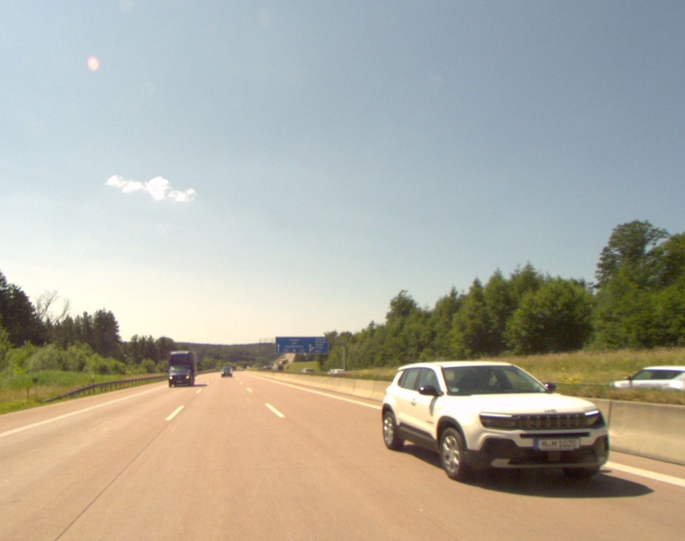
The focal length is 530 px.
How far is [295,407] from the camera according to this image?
2010 centimetres

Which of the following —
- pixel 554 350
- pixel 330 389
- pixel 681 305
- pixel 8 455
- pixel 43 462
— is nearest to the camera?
pixel 43 462

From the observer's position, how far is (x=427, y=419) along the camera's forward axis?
988cm

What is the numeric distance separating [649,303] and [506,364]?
13193 millimetres

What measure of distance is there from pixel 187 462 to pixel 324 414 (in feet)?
30.3

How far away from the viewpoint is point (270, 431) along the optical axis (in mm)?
12928

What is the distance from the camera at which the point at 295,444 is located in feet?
34.9

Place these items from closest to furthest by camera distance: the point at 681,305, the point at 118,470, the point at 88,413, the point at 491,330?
the point at 118,470 → the point at 88,413 → the point at 681,305 → the point at 491,330

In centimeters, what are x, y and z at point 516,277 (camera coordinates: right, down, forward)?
(2372, 194, 8608)

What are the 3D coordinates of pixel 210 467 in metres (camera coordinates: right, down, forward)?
(-2.17, 3.21, 8.03)

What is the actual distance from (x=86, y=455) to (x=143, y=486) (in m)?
3.40

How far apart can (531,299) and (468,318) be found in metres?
13.7

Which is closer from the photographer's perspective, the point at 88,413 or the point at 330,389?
the point at 88,413

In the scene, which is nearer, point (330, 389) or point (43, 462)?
point (43, 462)

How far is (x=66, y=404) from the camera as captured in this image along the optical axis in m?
23.3

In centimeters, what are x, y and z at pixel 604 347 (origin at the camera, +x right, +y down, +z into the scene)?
(2451, 821, 5863)

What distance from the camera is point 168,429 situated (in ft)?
42.6

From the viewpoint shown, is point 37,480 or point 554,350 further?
point 554,350

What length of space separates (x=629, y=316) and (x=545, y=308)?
936 centimetres

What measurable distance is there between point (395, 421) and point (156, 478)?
4701 millimetres

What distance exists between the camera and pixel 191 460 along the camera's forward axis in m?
8.61

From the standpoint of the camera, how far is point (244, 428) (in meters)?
13.3

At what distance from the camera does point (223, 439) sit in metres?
11.4
